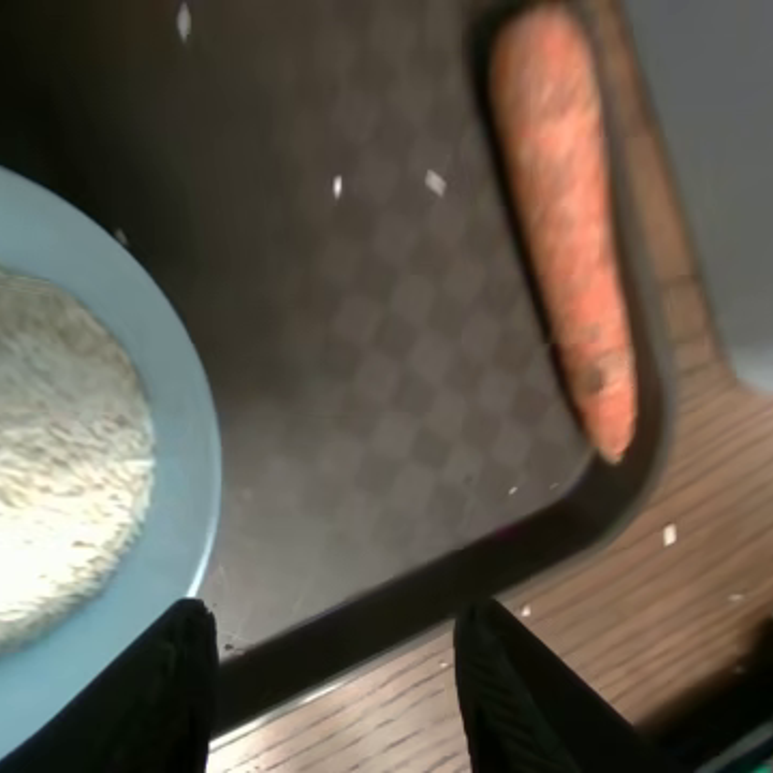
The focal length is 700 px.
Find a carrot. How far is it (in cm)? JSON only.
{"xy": [546, 97], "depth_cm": 17.9}
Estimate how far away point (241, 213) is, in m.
0.18
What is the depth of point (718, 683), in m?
0.25
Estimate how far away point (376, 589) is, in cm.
20.1
